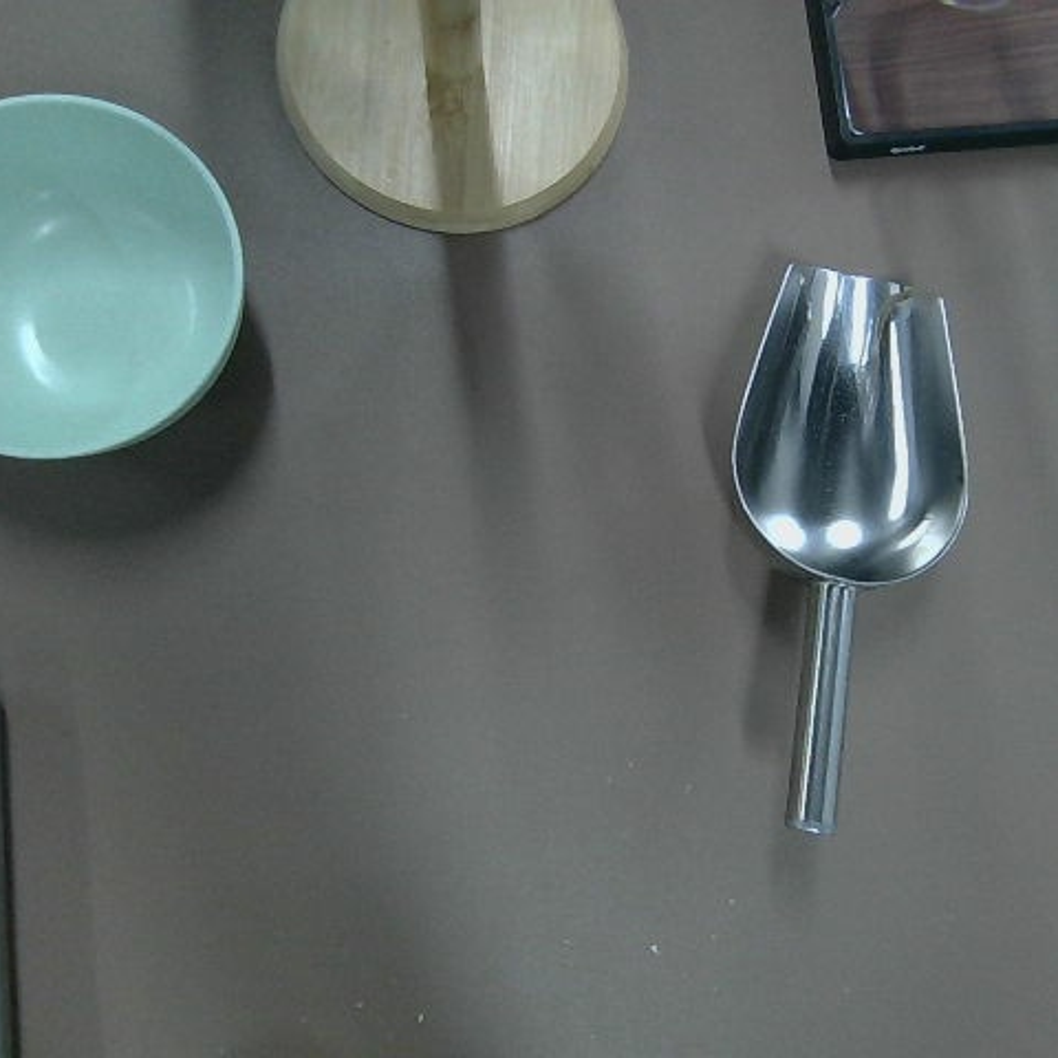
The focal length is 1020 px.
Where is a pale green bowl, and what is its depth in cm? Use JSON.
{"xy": [65, 254], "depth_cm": 41.2}
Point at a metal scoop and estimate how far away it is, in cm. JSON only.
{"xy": [847, 446], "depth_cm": 42.5}
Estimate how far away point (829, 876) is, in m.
0.429
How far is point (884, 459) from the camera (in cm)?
42.2
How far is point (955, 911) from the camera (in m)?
0.433
